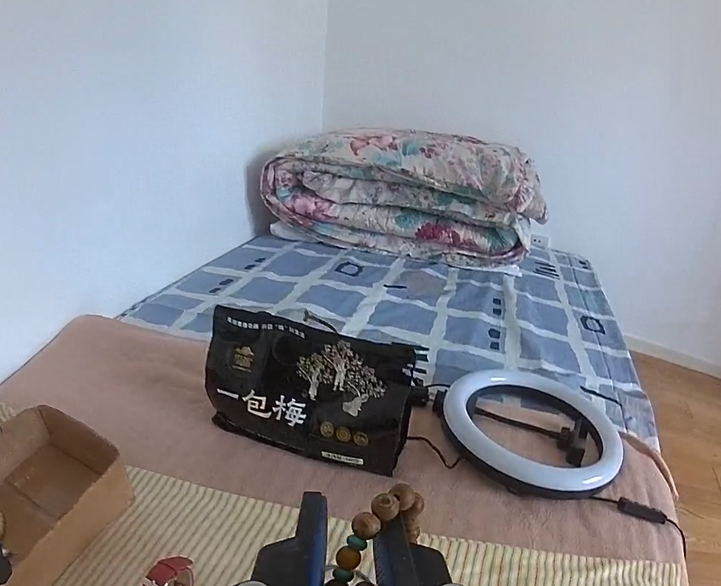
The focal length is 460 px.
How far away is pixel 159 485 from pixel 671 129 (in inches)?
67.43

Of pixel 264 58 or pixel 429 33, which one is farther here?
pixel 429 33

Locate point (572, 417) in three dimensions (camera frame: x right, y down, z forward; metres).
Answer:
(0.308, 0.165, 0.585)

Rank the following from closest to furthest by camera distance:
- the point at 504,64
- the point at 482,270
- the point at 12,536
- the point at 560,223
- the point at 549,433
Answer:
the point at 12,536 < the point at 549,433 < the point at 482,270 < the point at 504,64 < the point at 560,223

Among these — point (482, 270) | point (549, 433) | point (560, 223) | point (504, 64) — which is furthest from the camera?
point (560, 223)

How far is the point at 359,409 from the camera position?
456mm

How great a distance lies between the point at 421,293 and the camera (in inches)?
38.89

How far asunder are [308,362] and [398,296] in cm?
51.0

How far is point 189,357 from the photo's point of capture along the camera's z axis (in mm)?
655

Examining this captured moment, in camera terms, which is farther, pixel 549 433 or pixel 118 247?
pixel 118 247

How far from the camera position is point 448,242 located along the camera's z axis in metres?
1.16

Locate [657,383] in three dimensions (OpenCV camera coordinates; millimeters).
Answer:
(1044, 259, 1328)

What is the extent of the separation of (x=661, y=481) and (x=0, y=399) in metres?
0.96

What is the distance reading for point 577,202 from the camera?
1.44 meters

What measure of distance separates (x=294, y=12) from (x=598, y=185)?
1.13 meters

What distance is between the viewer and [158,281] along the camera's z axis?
3.097ft

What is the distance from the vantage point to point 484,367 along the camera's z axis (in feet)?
2.34

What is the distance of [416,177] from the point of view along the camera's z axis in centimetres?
109.6

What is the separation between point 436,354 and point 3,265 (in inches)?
28.57

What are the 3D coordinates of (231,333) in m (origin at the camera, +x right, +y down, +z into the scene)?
(-0.145, 0.043, 0.497)

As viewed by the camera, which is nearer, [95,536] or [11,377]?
[95,536]

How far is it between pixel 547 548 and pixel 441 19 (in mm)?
1567

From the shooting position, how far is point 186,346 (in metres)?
0.68
